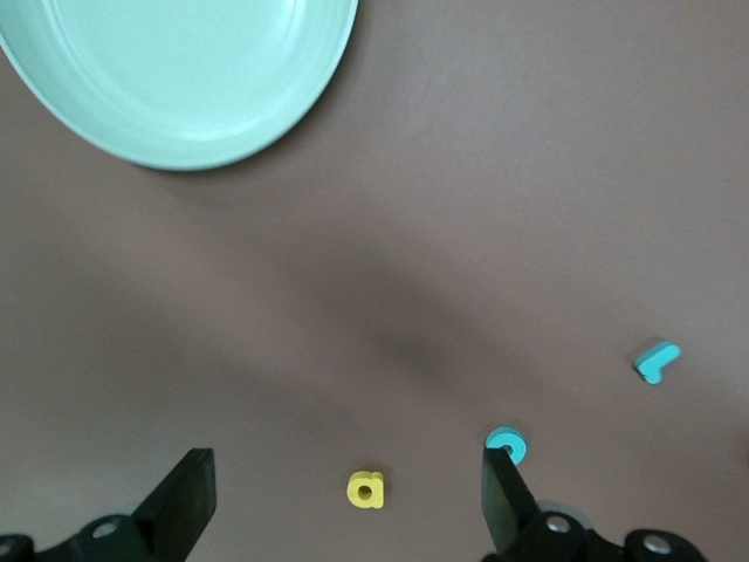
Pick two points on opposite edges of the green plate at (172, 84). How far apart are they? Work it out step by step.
True size ≈ 15.9 cm
Opposite edges: (27, 84), (325, 84)
Size in pixels = 325 - 27 = 298 px
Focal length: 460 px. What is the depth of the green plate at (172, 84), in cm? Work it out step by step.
Distance = focal length × true size / size in pixels = 460 × 15.9 / 298 = 24.5 cm
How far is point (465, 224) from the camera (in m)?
0.266
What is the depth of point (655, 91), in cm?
24.1
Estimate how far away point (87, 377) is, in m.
0.310
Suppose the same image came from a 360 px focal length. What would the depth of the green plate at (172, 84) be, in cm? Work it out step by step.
Distance = focal length × true size / size in pixels = 360 × 15.9 / 298 = 19.2 cm
